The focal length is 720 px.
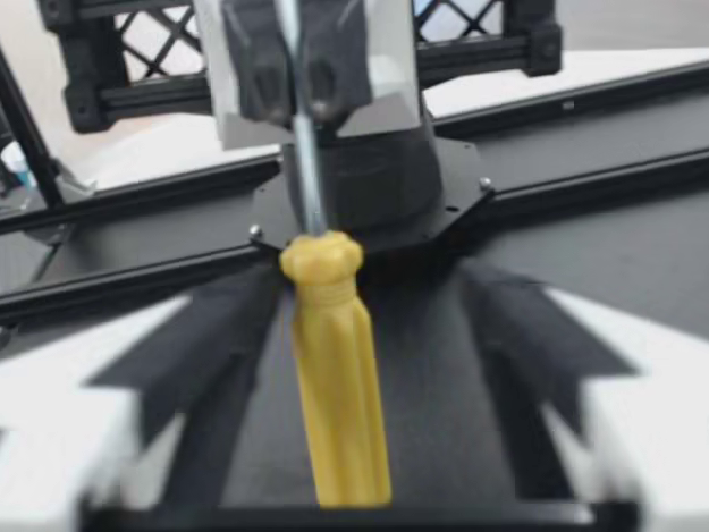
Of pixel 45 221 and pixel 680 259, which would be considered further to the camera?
pixel 45 221

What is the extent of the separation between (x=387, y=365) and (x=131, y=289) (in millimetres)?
256

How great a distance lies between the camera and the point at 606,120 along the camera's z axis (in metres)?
0.71

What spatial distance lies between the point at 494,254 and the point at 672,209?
144mm

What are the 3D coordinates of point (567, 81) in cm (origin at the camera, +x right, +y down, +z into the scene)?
(23.1, -20.0, 78.5)

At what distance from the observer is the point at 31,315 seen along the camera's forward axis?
605mm

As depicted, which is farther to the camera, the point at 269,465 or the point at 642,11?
the point at 642,11

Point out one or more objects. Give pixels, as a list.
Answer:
- yellow handle (335, 393)

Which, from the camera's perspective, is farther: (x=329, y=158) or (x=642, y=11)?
(x=642, y=11)

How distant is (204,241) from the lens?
0.66 meters

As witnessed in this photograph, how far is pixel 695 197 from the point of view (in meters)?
0.57

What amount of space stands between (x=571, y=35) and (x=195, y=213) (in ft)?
1.44

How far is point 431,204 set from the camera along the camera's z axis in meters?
0.58

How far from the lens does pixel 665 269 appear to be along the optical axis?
497 millimetres

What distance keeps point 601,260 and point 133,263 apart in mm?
397

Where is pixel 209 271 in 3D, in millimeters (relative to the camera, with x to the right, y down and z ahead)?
(-121, 5, 605)

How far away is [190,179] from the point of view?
0.75 meters

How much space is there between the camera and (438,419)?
415 mm
